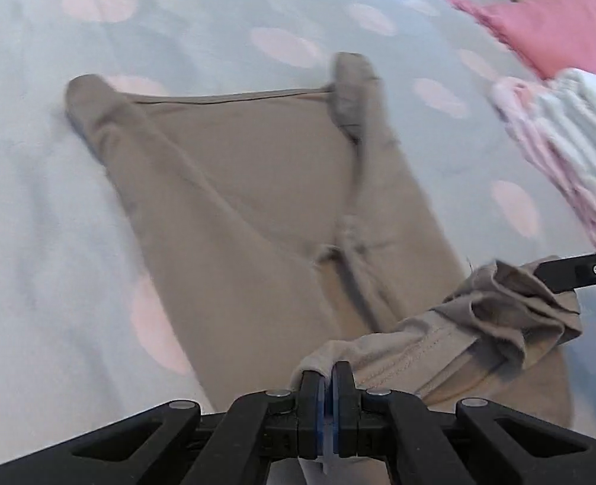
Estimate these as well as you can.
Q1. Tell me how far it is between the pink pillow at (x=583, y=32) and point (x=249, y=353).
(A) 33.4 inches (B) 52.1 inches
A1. A

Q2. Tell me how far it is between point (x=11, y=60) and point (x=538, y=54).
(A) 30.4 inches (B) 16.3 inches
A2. A

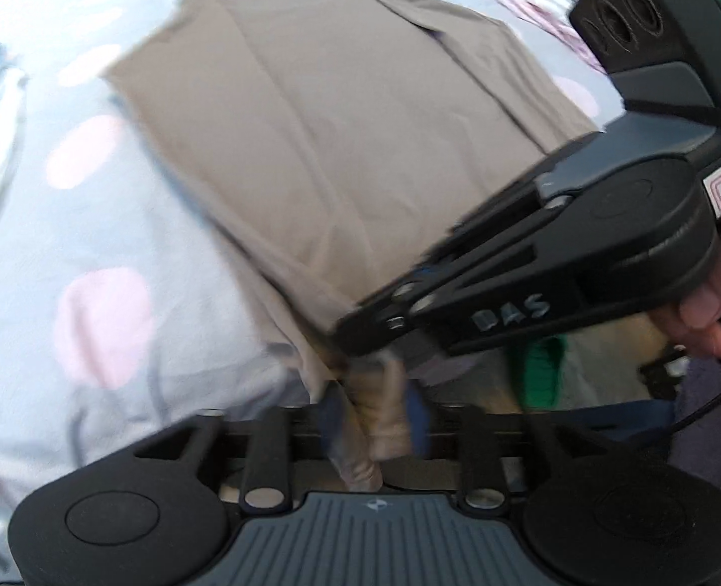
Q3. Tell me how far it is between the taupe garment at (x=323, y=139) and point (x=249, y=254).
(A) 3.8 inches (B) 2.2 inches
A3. A

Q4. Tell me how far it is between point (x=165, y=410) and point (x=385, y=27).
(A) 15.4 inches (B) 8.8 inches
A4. A

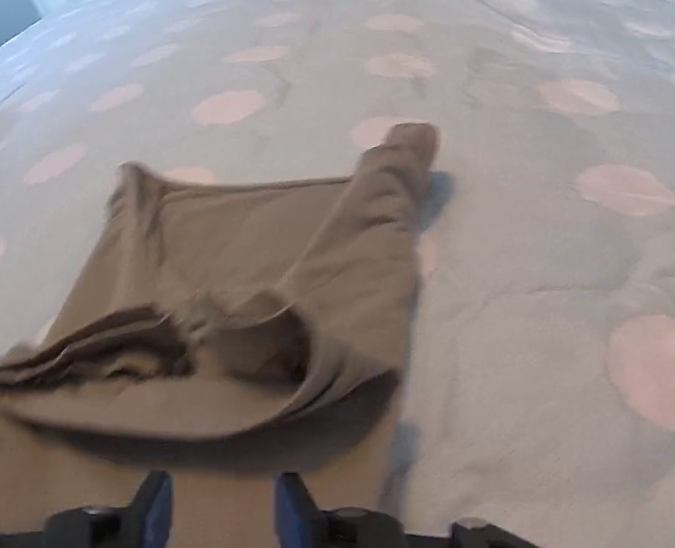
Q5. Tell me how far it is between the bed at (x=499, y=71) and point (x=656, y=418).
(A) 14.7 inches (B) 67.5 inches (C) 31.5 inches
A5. A

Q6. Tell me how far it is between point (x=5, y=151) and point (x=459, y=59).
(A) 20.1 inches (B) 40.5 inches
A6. A

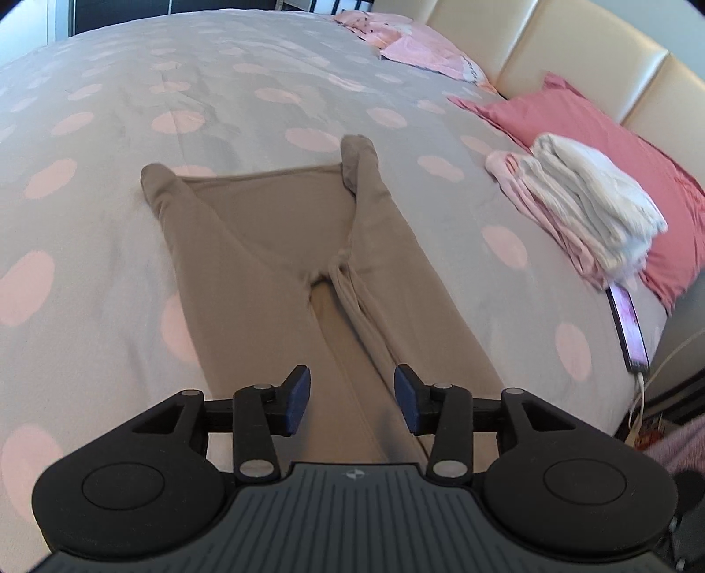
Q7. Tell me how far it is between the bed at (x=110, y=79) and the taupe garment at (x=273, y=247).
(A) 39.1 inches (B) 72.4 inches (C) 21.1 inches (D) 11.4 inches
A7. C

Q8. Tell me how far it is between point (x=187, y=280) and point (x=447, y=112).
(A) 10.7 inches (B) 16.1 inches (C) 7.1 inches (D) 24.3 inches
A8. D

